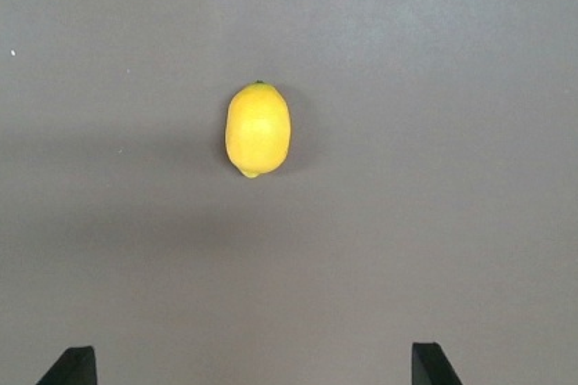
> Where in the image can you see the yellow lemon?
(x=257, y=129)
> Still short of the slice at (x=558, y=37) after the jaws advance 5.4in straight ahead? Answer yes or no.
This image doesn't seem to have a slice in it.
